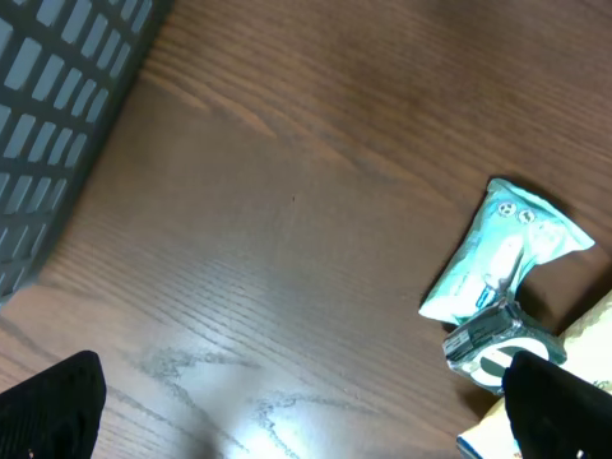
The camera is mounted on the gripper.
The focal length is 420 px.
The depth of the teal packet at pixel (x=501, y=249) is 12.4 inches.
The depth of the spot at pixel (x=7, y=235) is 10.5 inches.
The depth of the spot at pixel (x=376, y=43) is 13.5 inches.
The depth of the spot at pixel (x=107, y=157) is 13.8 inches.
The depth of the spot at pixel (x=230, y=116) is 13.7 inches.
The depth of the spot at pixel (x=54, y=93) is 9.5 inches.
